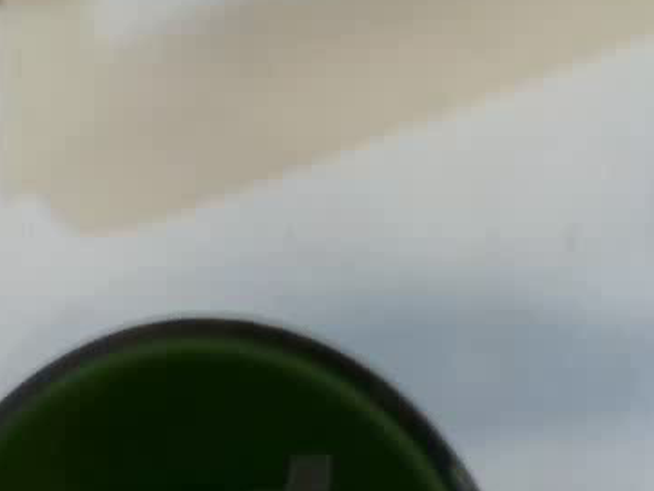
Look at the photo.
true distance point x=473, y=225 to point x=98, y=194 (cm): 12.0
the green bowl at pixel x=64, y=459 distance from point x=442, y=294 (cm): 10.9
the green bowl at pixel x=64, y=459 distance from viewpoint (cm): 28.3
